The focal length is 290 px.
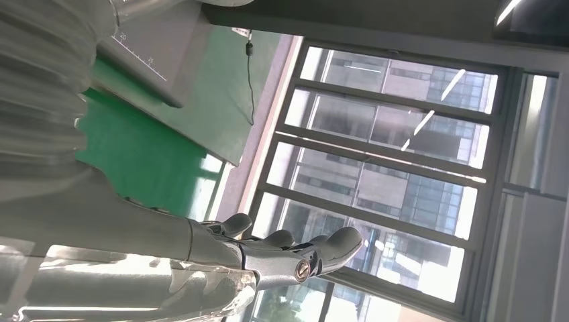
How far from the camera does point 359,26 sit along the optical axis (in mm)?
384

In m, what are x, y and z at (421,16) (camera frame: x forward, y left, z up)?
(0.367, -0.176, 0.190)

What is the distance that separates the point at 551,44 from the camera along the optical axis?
12.84 inches

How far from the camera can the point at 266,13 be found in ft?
1.372

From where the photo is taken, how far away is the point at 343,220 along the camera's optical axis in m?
2.855

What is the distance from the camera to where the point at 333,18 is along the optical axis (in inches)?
15.52

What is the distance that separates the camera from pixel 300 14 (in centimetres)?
40.6

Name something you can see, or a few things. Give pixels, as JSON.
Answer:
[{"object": "scanner plate", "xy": [151, 54]}]

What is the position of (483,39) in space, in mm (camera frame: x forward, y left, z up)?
(346, -242, 152)

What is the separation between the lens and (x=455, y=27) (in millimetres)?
356

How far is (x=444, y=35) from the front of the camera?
1.178 feet
